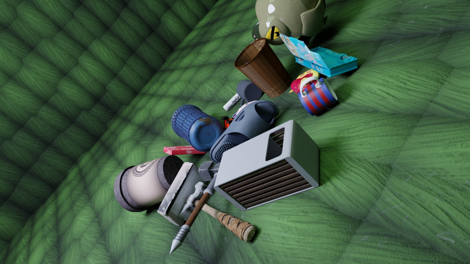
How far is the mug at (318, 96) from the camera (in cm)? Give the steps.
Opposite edges: (306, 78), (325, 110)
True size across the view ~ 9.9 cm
Apparent size = sqrt((325 - 306)**2 + (110 - 78)**2) = 37 px
Focal length ~ 340 px
Depth = focal length * true size / apparent size = 340 * 9.9 / 37 = 91.0 cm
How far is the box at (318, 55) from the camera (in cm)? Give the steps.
Opposite edges: (281, 38), (357, 63)
True size across the view ~ 23.7 cm
Apparent size = sqrt((357 - 281)**2 + (63 - 38)**2) = 80 px
Depth = focal length * true size / apparent size = 340 * 23.7 / 80 = 100.7 cm
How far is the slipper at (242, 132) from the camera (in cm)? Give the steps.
Opposite edges: (209, 151), (276, 106)
True size across the view ~ 24.5 cm
Apparent size = sqrt((276 - 209)**2 + (151 - 106)**2) = 81 px
Depth = focal length * true size / apparent size = 340 * 24.5 / 81 = 102.8 cm
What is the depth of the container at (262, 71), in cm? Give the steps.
Opposite edges: (245, 48), (286, 89)
True size across the view ~ 19.8 cm
Apparent size = sqrt((286 - 245)**2 + (89 - 48)**2) = 58 px
Depth = focal length * true size / apparent size = 340 * 19.8 / 58 = 116.1 cm
